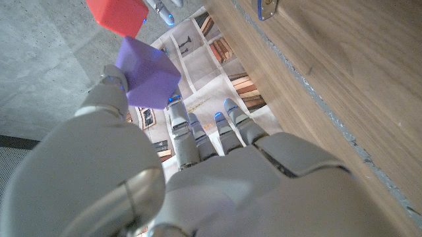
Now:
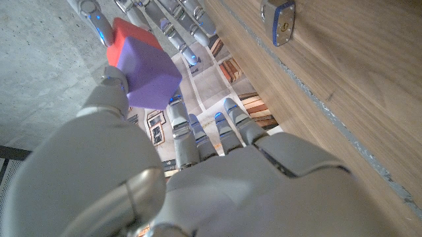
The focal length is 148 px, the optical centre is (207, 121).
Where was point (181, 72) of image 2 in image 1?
[171, 52]
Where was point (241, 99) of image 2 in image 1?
[230, 79]
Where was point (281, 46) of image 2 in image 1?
[266, 20]
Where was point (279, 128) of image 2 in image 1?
[266, 107]
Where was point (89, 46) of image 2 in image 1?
[68, 22]
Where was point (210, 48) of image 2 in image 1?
[200, 26]
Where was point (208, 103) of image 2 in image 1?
[198, 85]
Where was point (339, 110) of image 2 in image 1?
[317, 83]
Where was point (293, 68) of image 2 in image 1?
[278, 44]
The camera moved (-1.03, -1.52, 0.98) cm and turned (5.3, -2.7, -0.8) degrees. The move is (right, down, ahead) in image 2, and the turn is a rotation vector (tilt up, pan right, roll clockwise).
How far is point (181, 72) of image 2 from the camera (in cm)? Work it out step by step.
Same point in image 1: (171, 52)
Lens distortion: small, but non-square pixels can throw off triangulation
Depth by eye ≈ 84.6 cm
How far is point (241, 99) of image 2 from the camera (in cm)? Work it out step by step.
Same point in image 1: (230, 79)
Lens distortion: small
With the camera's turn undone = (230, 79) rotated by (-5.3, 2.7, 0.8) degrees = (237, 94)
Parallax in y = 94 - 99 = -5 px, too small to triangulate
Depth by eye ≈ 61.1 cm
